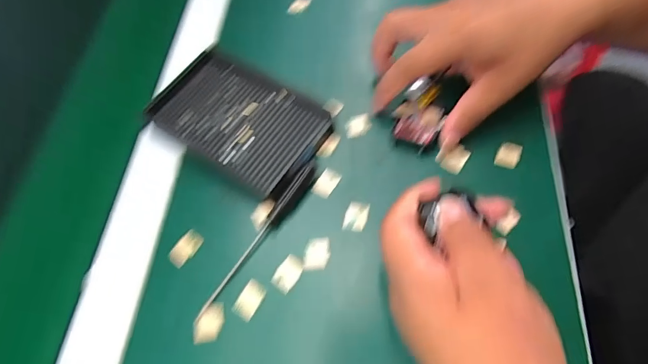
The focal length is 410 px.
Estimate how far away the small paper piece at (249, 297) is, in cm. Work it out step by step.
Endpoints: (260, 284), (239, 316)
True span ≈ 2.7 cm
Apparent span = √((260 - 239)² + (316 - 284)²) = 38 px
Distance = focal length · true span / apparent span = 410 · 2.7 / 38 = 29.1 cm
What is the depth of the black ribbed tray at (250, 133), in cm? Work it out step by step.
Endpoints: (180, 73), (306, 163)
True span ≈ 12.8 cm
Apparent span = √((306 - 180)² + (163 - 73)²) = 155 px
Distance = focal length · true span / apparent span = 410 · 12.8 / 155 = 33.9 cm
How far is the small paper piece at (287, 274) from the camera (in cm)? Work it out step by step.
Endpoints: (300, 259), (276, 288)
True span ≈ 2.6 cm
Apparent span = √((300 - 276)² + (288 - 259)²) = 38 px
Distance = focal length · true span / apparent span = 410 · 2.6 / 38 = 28.1 cm
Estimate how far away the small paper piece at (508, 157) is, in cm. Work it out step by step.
Endpoints: (512, 142), (504, 168)
True span ≈ 2.1 cm
Apparent span = √((512 - 504)² + (168 - 142)²) = 27 px
Distance = focal length · true span / apparent span = 410 · 2.1 / 27 = 31.9 cm
